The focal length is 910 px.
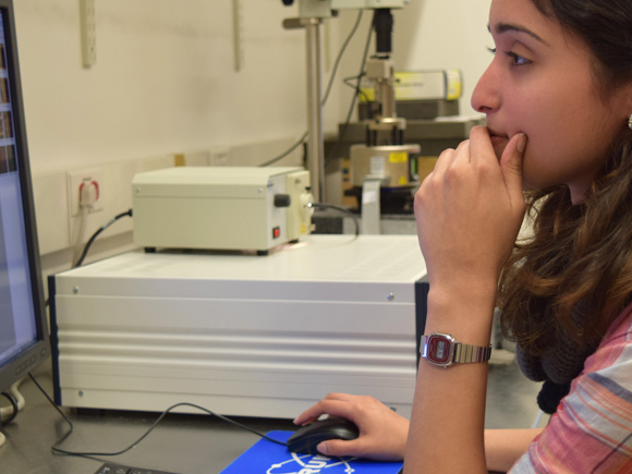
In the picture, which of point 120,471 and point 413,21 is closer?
point 120,471

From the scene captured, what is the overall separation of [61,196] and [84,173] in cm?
7

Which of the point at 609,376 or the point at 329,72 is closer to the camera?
the point at 609,376

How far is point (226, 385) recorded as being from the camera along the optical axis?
3.83 ft

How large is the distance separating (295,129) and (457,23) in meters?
0.65

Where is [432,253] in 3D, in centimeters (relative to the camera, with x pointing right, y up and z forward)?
(11, -2, 84)

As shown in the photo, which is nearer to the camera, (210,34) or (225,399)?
(225,399)

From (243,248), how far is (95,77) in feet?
1.83

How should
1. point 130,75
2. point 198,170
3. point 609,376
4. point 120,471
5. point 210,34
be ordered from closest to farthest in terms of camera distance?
point 609,376 → point 120,471 → point 198,170 → point 130,75 → point 210,34

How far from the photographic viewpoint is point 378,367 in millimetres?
1119

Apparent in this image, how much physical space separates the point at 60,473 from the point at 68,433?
14 cm

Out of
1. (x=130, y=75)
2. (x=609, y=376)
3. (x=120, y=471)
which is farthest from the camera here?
(x=130, y=75)

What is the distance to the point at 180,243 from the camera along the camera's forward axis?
1.37 meters

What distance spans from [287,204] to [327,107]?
1625 mm

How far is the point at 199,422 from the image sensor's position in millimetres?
1181

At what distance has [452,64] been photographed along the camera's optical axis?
290cm

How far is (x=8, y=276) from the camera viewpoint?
994 mm

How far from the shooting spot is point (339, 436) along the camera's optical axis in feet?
3.40

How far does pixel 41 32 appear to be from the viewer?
60.2 inches

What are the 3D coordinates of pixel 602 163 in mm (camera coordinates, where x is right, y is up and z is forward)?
(253, 65, 804)

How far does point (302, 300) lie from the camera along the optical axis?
1.12m

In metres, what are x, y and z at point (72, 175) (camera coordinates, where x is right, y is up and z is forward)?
(-0.42, 0.11, 1.56)

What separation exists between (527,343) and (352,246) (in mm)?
490
